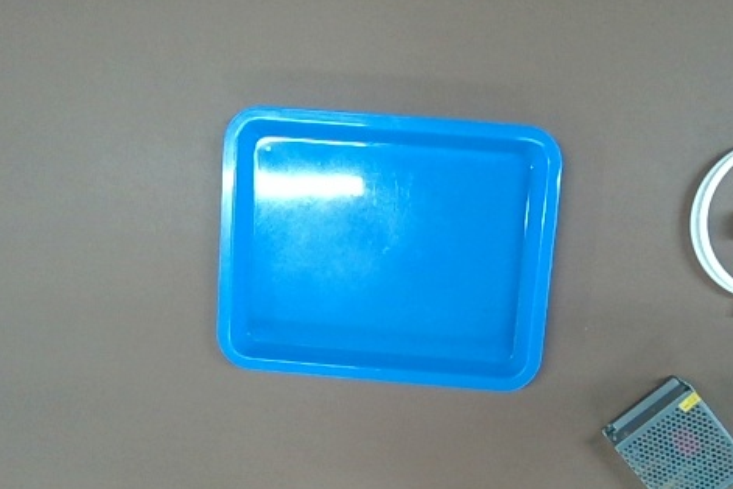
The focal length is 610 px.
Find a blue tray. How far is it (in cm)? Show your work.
Pixel: (388, 239)
Endpoints: (221, 234), (550, 261)
Size in pixels = sqrt((550 - 221)^2 + (261 - 234)^2) = 330 px
True size: about 33.3 cm
Distance = focal length * true size / size in pixels = 610 * 33.3 / 330 = 61.6 cm
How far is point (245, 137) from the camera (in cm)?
60.2
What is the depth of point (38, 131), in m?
0.624
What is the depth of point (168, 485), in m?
0.674
